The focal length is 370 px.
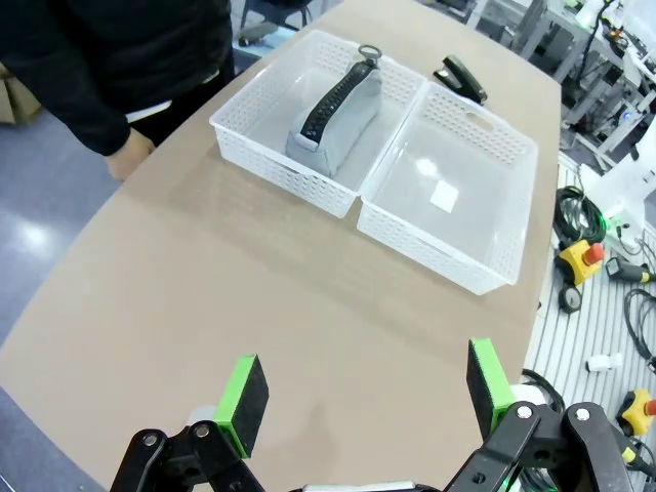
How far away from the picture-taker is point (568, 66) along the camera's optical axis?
1.879 m

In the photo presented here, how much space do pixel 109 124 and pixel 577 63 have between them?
2.759m

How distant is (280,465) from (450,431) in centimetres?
20.1

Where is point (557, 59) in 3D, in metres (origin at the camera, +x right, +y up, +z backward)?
(1.912, 1.610, -2.412)

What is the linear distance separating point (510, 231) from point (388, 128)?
257 millimetres

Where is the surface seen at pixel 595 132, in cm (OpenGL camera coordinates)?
(204.0, 91.4, -223.9)

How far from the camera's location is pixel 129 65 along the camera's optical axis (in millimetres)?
474

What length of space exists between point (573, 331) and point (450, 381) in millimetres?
423

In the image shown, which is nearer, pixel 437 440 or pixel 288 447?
pixel 288 447

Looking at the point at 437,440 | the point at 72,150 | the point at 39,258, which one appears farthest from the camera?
the point at 72,150

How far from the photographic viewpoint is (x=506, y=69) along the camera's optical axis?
2.543ft

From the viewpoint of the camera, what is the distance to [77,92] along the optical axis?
1.317 feet

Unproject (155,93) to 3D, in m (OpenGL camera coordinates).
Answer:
(-0.304, 0.275, -0.560)

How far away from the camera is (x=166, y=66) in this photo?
0.529 m

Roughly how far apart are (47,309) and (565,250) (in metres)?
0.906

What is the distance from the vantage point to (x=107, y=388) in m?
0.344

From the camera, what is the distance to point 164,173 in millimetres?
474

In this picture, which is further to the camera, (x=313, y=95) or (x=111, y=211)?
(x=313, y=95)

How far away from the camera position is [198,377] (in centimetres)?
37.2

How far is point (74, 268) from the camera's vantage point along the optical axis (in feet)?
1.291

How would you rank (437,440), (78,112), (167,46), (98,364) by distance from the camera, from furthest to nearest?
(167,46) → (78,112) → (437,440) → (98,364)

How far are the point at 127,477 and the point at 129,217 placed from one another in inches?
16.94

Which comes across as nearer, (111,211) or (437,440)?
(437,440)
